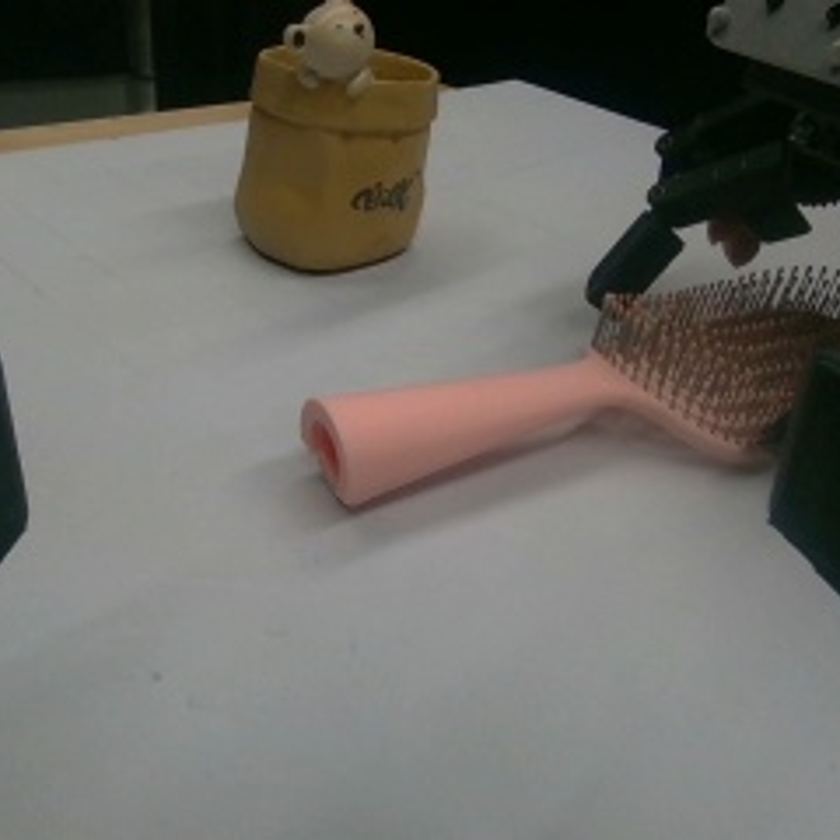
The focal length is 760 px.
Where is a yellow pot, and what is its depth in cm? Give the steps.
Position in the image: (330, 187)
Endpoints: (318, 272), (346, 88)
Apparent size = sqrt((346 - 318)^2 + (272 - 88)^2) = 186 px
True size ≈ 7.3 cm
Distance = focal length * true size / apparent size = 760 * 7.3 / 186 = 29.8 cm
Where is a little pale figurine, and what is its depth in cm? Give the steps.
Position in the image: (330, 40)
Endpoints: (295, 49), (372, 49)
Apparent size = 372 - 295 = 77 px
True size ≈ 2.8 cm
Distance = focal length * true size / apparent size = 760 * 2.8 / 77 = 27.6 cm
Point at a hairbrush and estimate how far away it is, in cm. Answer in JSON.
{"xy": [698, 358], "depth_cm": 24.5}
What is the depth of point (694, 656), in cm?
18.2
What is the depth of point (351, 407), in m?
0.197
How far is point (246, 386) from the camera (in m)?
0.252
